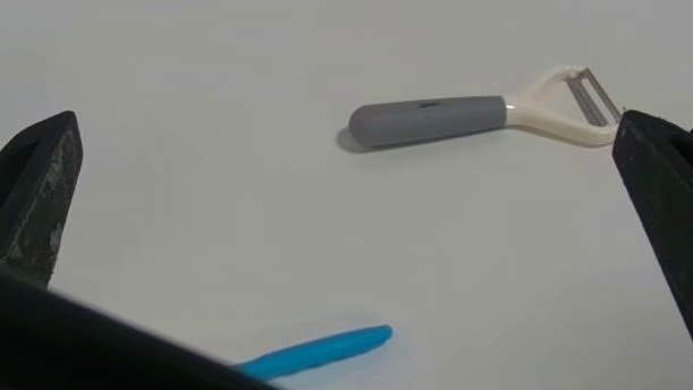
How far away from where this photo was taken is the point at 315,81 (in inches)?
17.97

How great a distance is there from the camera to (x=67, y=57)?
1.660 ft

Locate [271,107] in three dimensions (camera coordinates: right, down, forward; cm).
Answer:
(-4.6, -5.4, 44.3)

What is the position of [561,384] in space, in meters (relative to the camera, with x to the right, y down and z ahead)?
(0.085, 0.075, 0.304)

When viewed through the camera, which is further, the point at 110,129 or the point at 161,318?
the point at 110,129

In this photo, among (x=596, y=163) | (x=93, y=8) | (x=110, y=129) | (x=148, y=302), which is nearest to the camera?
(x=148, y=302)

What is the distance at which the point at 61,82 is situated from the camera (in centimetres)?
48.6

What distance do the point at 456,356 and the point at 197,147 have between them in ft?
0.65

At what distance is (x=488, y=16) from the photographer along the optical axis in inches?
19.09

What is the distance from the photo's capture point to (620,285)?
13.10 inches

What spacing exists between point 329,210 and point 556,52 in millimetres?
180

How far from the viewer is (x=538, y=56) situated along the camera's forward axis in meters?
0.45

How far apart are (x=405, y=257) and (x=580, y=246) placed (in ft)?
0.26

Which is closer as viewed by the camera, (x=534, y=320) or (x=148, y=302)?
(x=534, y=320)

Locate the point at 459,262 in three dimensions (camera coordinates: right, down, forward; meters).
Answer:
(0.052, 0.031, 0.350)

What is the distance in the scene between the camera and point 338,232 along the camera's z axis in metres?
0.37

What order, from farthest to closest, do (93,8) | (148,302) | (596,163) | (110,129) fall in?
(93,8)
(110,129)
(596,163)
(148,302)

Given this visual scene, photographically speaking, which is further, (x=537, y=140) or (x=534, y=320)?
(x=537, y=140)

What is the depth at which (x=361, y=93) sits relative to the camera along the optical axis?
443mm

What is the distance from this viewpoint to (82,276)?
1.201 feet

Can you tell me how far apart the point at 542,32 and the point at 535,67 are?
1.48 inches

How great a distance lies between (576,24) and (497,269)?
203 mm

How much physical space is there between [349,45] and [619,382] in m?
0.27
